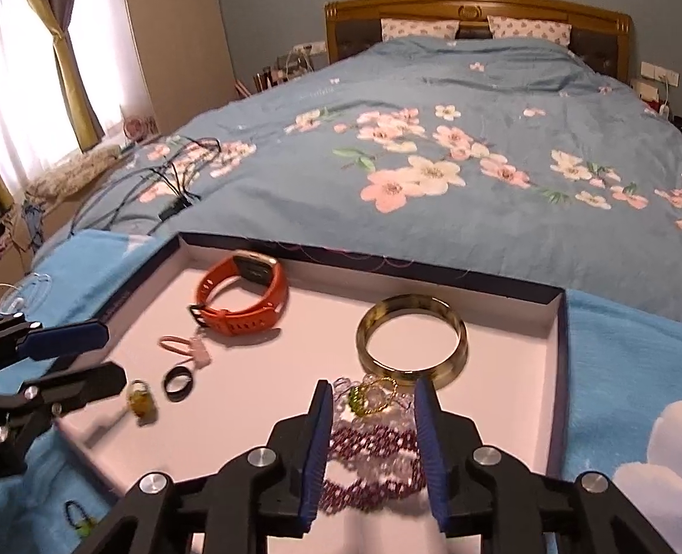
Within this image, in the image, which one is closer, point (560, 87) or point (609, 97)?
point (609, 97)

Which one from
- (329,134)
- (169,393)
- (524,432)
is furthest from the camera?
(329,134)

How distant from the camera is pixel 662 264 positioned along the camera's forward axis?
1.016 feet

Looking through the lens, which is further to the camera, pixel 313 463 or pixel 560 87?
pixel 560 87

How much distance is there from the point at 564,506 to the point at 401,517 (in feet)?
0.302

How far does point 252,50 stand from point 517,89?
2131 millimetres

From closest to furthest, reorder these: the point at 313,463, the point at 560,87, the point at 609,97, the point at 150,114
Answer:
the point at 313,463
the point at 609,97
the point at 560,87
the point at 150,114

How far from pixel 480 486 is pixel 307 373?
0.139 metres

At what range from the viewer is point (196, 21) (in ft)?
6.611

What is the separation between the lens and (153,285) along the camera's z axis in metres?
0.273

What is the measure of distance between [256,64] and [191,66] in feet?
1.652

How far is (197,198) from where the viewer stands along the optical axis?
676 millimetres

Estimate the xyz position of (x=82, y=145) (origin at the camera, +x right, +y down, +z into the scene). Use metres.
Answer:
(-1.770, -0.913, 1.869)

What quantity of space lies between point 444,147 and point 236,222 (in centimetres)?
35.6

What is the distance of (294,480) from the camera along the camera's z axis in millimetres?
70

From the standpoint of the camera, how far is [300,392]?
18.6 centimetres

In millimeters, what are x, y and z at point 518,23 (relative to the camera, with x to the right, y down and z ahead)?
(838, -1293, 1313)

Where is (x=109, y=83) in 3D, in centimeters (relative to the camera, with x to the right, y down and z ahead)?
(-169.9, -142.3, 194.1)

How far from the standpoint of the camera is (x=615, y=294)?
0.941 feet

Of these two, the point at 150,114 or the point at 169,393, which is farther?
the point at 150,114

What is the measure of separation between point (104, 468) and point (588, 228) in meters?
0.528

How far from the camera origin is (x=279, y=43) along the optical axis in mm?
2207

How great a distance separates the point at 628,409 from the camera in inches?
5.26
